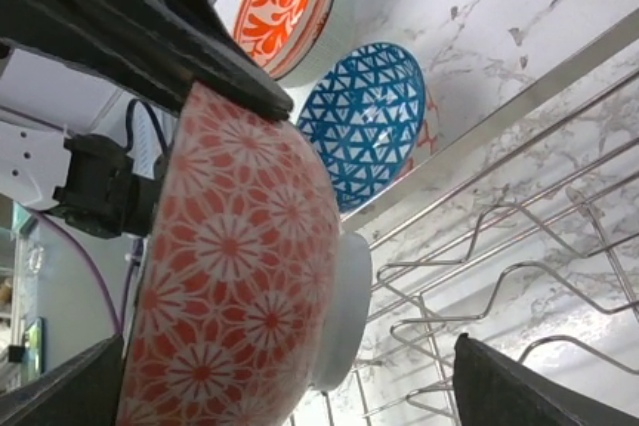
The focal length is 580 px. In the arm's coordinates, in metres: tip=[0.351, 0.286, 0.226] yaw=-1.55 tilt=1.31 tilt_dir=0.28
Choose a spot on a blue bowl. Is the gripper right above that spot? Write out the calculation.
Blue bowl: at (363, 113)
Where the gripper would land: (319, 360)
Error right in the picture ≈ -0.113 m (measured in the arm's xy plane; from this camera angle, the point appears right of the landing spot)
Error up in the picture ≈ 0.223 m
Picture right, in the arm's axes = (cos(yaw), sin(yaw)) = (cos(-1.55), sin(-1.55)) = (0.021, -1.000)
Picture up, in the arm's axes = (-sin(yaw), cos(yaw)) = (1.000, 0.021)
Move = error right · picture right + error up · picture up = -0.113 · (0.021, -1.000) + 0.223 · (1.000, 0.021) = (0.221, 0.118) m
Target = tip + move = (0.351, 0.286) + (0.221, 0.118) = (0.572, 0.404) m
Distance to move = √(0.221² + 0.118²) = 0.251 m
Lined up (within 0.02 m)? 0.251 ≥ 0.02, so no
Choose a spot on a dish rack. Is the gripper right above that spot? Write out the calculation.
Dish rack: at (626, 234)
Where the gripper would land: (319, 360)
Error right in the picture ≈ 0.035 m
Error up in the picture ≈ 0.086 m
Picture right, in the arm's axes = (cos(yaw), sin(yaw)) = (cos(-1.55), sin(-1.55)) = (0.021, -1.000)
Picture up, in the arm's axes = (-sin(yaw), cos(yaw)) = (1.000, 0.021)
Move = error right · picture right + error up · picture up = 0.035 · (0.021, -1.000) + 0.086 · (1.000, 0.021) = (0.087, -0.033) m
Target = tip + move = (0.351, 0.286) + (0.087, -0.033) = (0.438, 0.253) m
Distance to move = √(0.087² + (-0.033)²) = 0.093 m
Lined up (within 0.02 m)? 0.093 ≥ 0.02, so no
